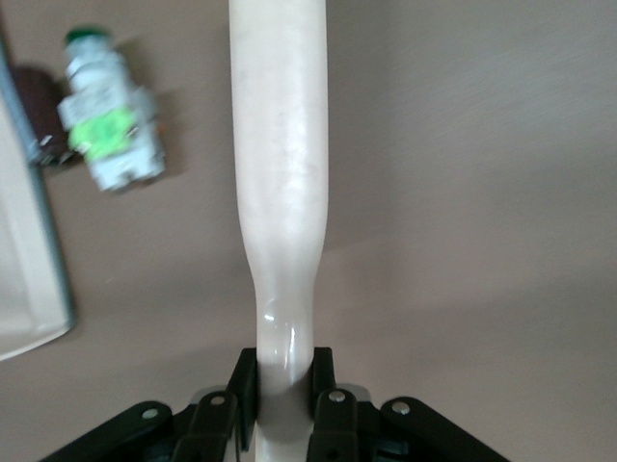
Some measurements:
How long would a straight line from point (493, 218) to point (533, 298) be?
(A) 75 millimeters
(B) 47 millimeters
(C) 121 millimeters
B
How far away does point (493, 218) sit from the point where this was shot?
(A) 101 millimeters
(B) 357 millimeters
(C) 54 millimeters
(D) 190 millimeters
D
I need to know if point (175, 383) is closer than 600 millimeters to the camera.
(A) No
(B) Yes
B
the depth at point (533, 298)?
(A) 470 millimeters
(B) 300 millimeters
(C) 122 millimeters
(D) 191 millimeters
D
